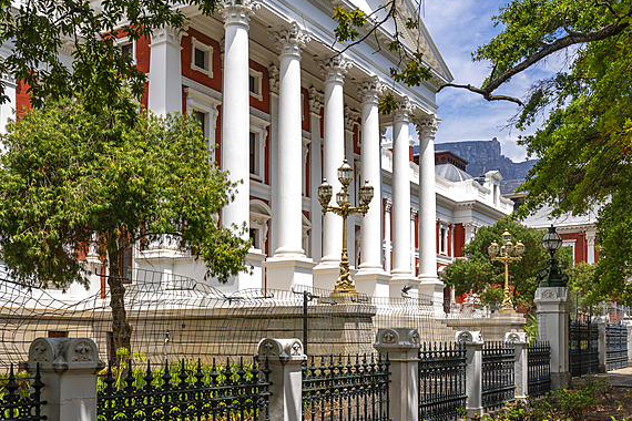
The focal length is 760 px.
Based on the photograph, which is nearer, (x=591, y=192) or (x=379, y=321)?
(x=591, y=192)

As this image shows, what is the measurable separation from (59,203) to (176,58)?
452 inches

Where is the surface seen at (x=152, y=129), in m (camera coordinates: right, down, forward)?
(-4.07, -2.03, 19.07)

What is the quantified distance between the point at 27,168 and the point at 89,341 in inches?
526

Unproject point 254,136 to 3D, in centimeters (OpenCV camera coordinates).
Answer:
(-271, -324, 3366)

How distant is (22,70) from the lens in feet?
32.3

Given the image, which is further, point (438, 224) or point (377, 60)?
point (438, 224)

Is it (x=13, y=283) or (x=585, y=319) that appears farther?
(x=585, y=319)

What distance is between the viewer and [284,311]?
1946cm

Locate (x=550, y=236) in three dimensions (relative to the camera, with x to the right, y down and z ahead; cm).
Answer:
(565, 63, 1829)

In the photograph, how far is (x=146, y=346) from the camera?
17455 mm

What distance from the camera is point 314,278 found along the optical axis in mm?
31946

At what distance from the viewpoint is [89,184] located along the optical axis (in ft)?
54.9

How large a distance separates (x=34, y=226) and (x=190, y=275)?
818cm

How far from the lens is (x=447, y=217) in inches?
2479

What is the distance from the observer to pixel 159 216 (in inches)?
688

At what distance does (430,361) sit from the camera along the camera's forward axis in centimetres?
1005

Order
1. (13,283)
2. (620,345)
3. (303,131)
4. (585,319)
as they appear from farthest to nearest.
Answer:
(303,131), (620,345), (585,319), (13,283)

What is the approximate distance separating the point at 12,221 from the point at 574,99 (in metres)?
12.9

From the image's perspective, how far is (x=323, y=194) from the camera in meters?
19.1

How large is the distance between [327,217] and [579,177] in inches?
704

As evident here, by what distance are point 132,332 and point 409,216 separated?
21.1 meters

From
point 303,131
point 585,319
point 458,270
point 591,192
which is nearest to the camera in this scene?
point 591,192
